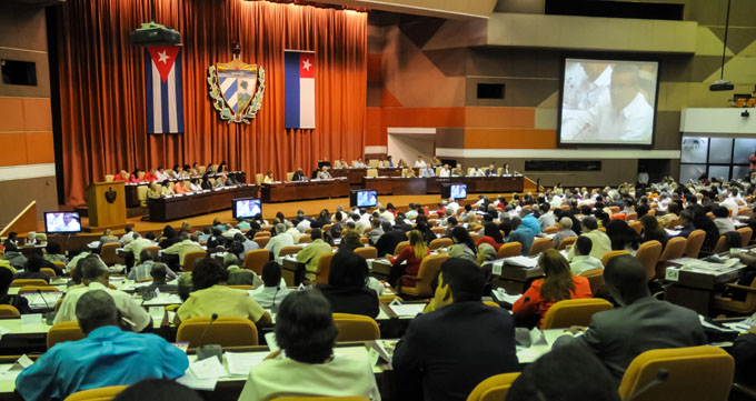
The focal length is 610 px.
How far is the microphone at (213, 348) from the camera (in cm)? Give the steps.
Opposite edges: (214, 313), (209, 357)
Physical span across the line of sight ~ 21.9 cm
Apparent span = sqrt((214 - 209)**2 + (357 - 313)**2) = 44 px
Distance = focal length * physical span / apparent span = 610 * 21.9 / 44 = 303.6 cm
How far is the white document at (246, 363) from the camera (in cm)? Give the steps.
Opposite edges: (224, 354), (267, 354)
Physical span across the line of sight ~ 21.4 cm
Apparent span = 267 - 224 = 43 px
Distance = focal length * physical span / apparent span = 610 * 21.4 / 43 = 303.6 cm
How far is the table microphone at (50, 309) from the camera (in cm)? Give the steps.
Opposite edges: (44, 291), (50, 325)
Physical span across the line of sight ~ 22.4 cm
Apparent span = sqrt((50 - 44)**2 + (325 - 291)**2) = 35 px
Distance = focal length * physical span / apparent span = 610 * 22.4 / 35 = 390.4 cm
